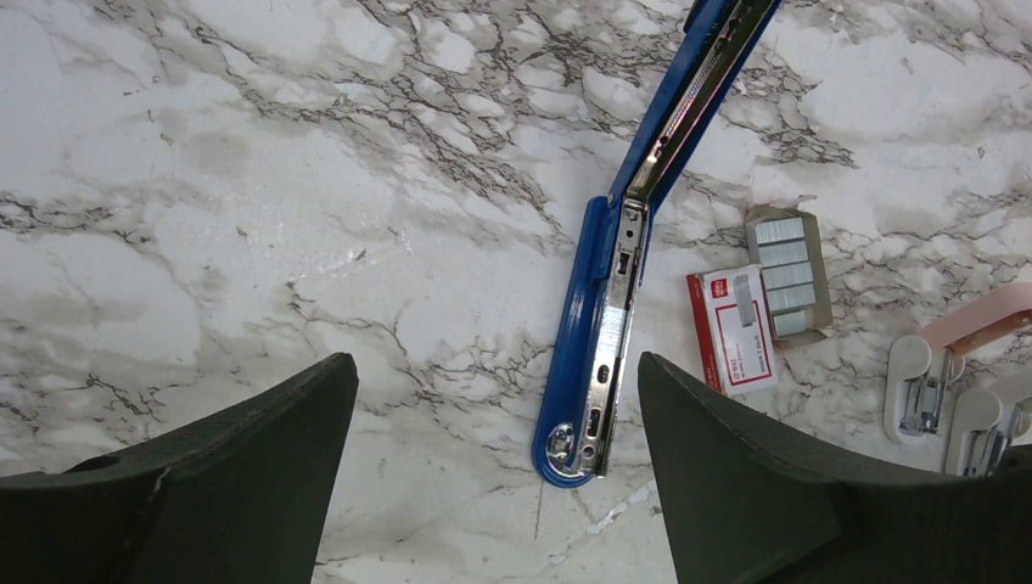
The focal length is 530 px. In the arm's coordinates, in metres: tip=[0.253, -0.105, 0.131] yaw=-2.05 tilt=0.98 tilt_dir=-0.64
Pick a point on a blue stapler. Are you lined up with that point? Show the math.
Blue stapler: pixel (725, 24)
Spot straight below the gripper: (448, 357)
Error right in the picture ≈ 0.097 m
Error up in the picture ≈ 0.132 m
Picture right, in the arm's axes = (cos(yaw), sin(yaw)) = (cos(-2.05), sin(-2.05)) = (-0.461, -0.887)
Picture up, in the arm's axes = (-sin(yaw), cos(yaw)) = (0.887, -0.461)
Move = error right × picture right + error up × picture up = 0.097 × (-0.461, -0.887) + 0.132 × (0.887, -0.461) = (0.072, -0.147) m
Goal = tip + move = (0.253, -0.105) + (0.072, -0.147) = (0.325, -0.252) m
Length of the move = √(0.072² + (-0.147)²) = 0.164 m
Lined up (within 0.02 m)? 0.164 ≥ 0.02, so no
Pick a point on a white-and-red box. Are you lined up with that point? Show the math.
White-and-red box: pixel (729, 298)
Spot straight below the gripper: (448, 357)
Error right in the picture ≈ 0.150 m
Error up in the picture ≈ 0.031 m
Picture right, in the arm's axes = (cos(yaw), sin(yaw)) = (cos(-2.05), sin(-2.05)) = (-0.461, -0.887)
Picture up, in the arm's axes = (-sin(yaw), cos(yaw)) = (0.887, -0.461)
Move = error right × picture right + error up × picture up = 0.150 × (-0.461, -0.887) + 0.031 × (0.887, -0.461) = (-0.042, -0.147) m
Goal = tip + move = (0.253, -0.105) + (-0.042, -0.147) = (0.211, -0.252) m
Length of the move = √((-0.042)² + (-0.147)²) = 0.153 m
Lined up (within 0.02 m)? 0.153 ≥ 0.02, so no
